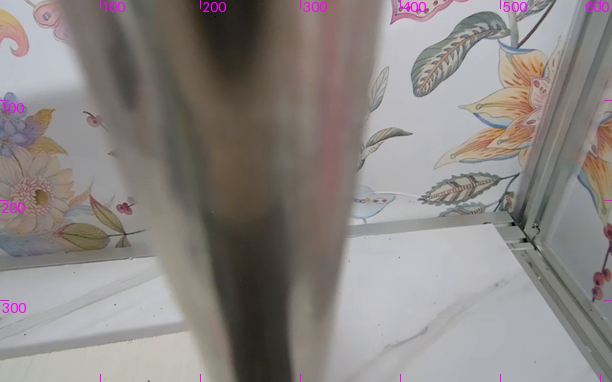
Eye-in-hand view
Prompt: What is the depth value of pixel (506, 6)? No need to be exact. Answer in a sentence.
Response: Relative to the camera, pixel (506, 6) sits at a depth of 41 centimetres.

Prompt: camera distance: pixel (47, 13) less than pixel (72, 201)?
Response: Yes

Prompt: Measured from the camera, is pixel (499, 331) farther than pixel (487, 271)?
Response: No

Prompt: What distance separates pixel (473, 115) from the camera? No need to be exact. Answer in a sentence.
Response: From the viewpoint of this photo, pixel (473, 115) is 47 centimetres away.

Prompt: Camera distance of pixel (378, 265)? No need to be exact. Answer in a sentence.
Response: Judging by eye, pixel (378, 265) is 45 centimetres from the camera.

